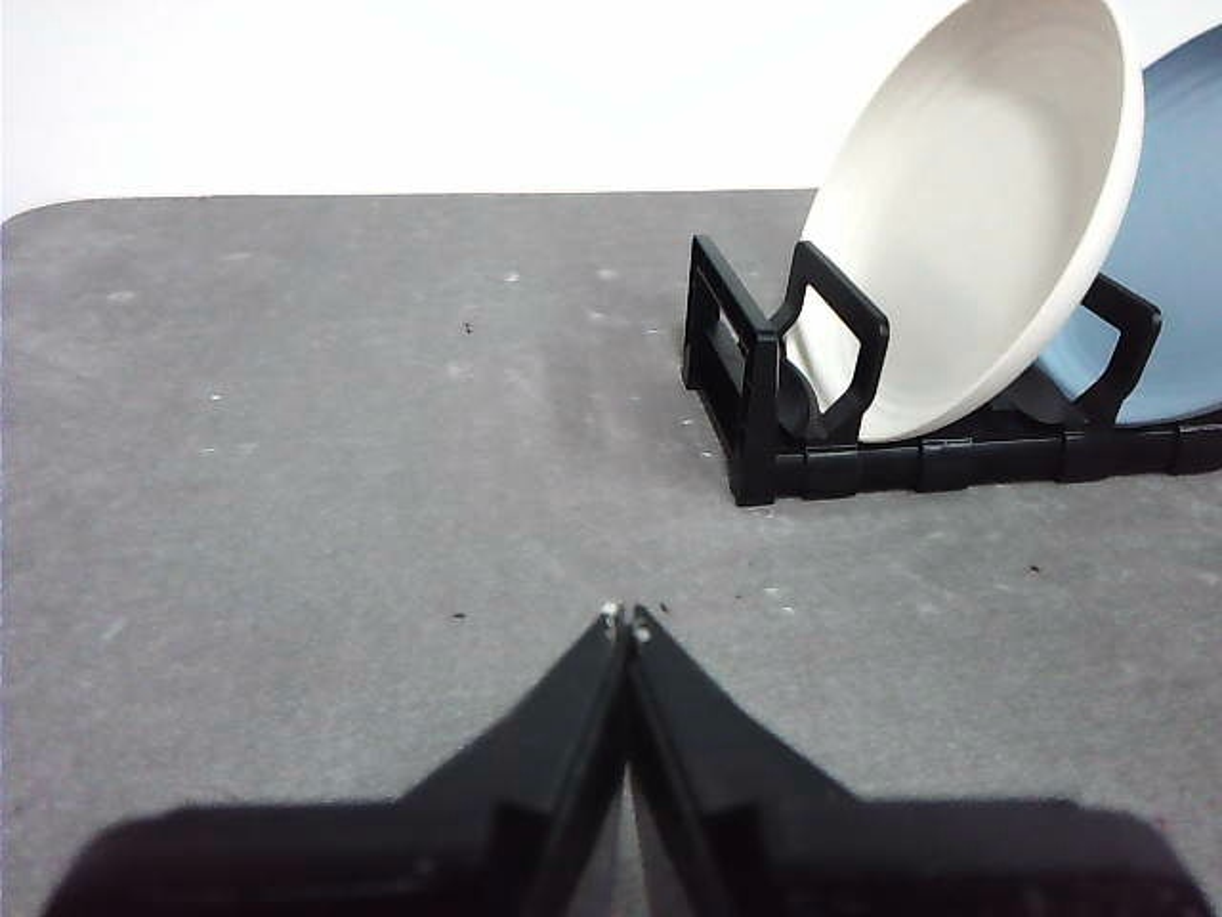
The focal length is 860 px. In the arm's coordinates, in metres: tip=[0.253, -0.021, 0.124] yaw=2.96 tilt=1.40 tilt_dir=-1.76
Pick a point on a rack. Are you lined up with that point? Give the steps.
Rack: at (787, 447)
Going straight down, the gripper lands: below the picture
Gap right in the picture ≈ 0.071 m
Gap up in the picture ≈ 0.221 m
Picture right, in the arm's axes = (cos(yaw), sin(yaw)) = (cos(2.96), sin(2.96)) = (-0.984, 0.181)
Picture up, in the arm's axes = (-sin(yaw), cos(yaw)) = (-0.181, -0.984)
Move = gap right × picture right + gap up × picture up = 0.071 × (-0.984, 0.181) + 0.221 × (-0.181, -0.984) = (-0.110, -0.205) m
Target = tip + move = (0.253, -0.021) + (-0.110, -0.205) = (0.143, -0.226) m
Distance to move = √((-0.110)² + (-0.205)²) = 0.233 m
Lined up (within 0.02 m)? 0.233 ≥ 0.02, so no
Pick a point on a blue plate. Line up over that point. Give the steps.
Blue plate: at (1169, 243)
Going straight down, the gripper lands: below the picture
Gap right in the picture ≈ 0.261 m
Gap up in the picture ≈ 0.312 m
Picture right, in the arm's axes = (cos(yaw), sin(yaw)) = (cos(2.96), sin(2.96)) = (-0.984, 0.181)
Picture up, in the arm's axes = (-sin(yaw), cos(yaw)) = (-0.181, -0.984)
Move = gap right × picture right + gap up × picture up = 0.261 × (-0.984, 0.181) + 0.312 × (-0.181, -0.984) = (-0.313, -0.260) m
Target = tip + move = (0.253, -0.021) + (-0.313, -0.260) = (-0.060, -0.281) m
Distance to move = √((-0.313)² + (-0.260)²) = 0.407 m
Lined up to begin with (within 0.02 m)? 0.407 ≥ 0.02, so no
